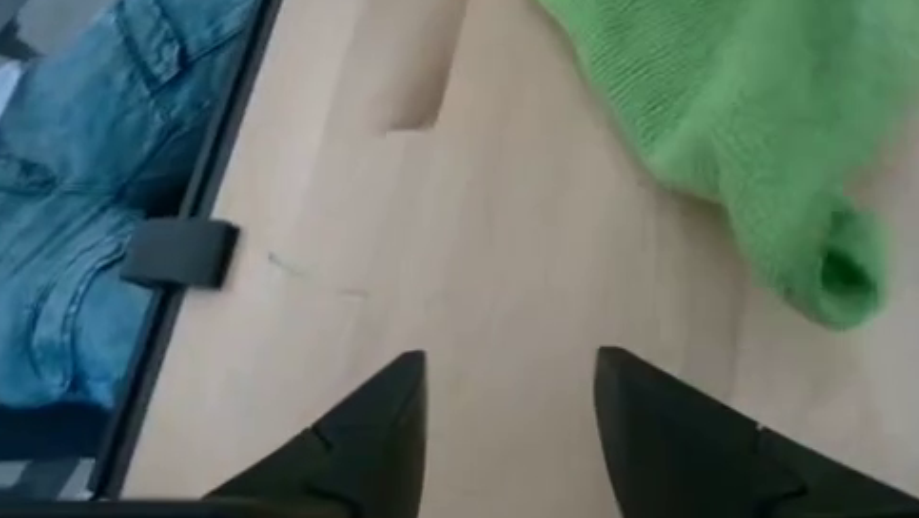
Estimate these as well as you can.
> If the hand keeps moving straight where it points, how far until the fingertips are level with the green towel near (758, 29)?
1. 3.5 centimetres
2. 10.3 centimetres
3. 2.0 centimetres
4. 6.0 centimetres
4
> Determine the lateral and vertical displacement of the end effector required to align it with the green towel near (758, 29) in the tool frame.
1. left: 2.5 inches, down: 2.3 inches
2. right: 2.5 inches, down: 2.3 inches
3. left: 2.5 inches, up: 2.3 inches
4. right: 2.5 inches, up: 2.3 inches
4
